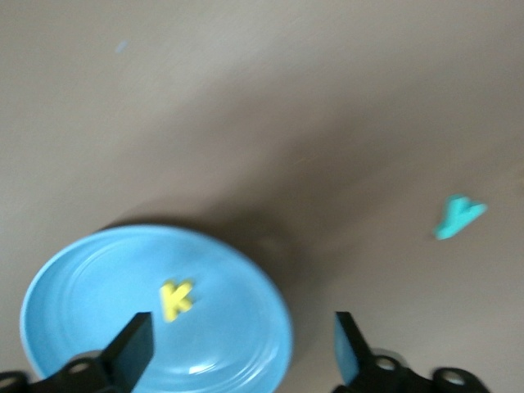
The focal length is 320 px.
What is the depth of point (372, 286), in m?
0.25
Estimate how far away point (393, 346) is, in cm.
27.3
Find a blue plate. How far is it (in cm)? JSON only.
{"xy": [228, 344], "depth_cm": 25.9}
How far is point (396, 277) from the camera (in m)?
0.25
